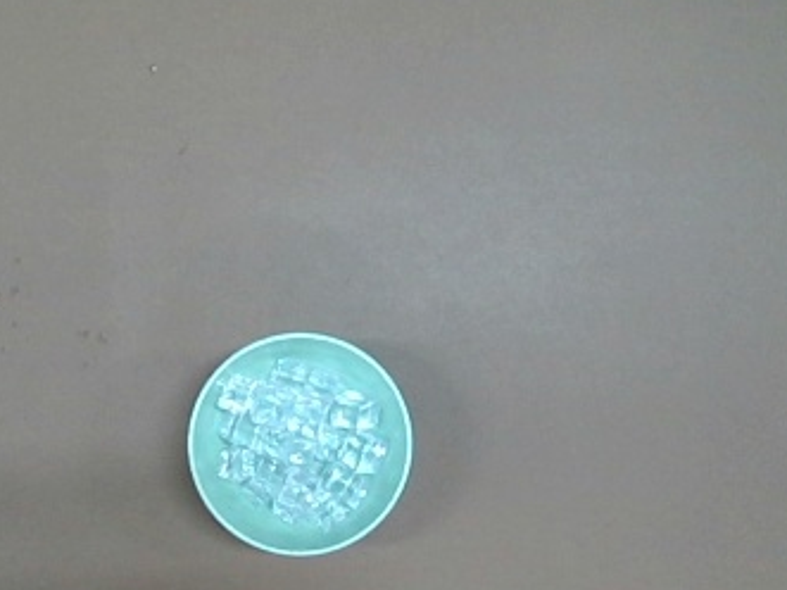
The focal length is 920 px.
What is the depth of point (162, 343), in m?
0.593
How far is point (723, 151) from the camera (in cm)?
59.1
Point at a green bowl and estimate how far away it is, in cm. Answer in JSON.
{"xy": [246, 519], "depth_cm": 57.3}
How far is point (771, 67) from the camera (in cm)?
58.6
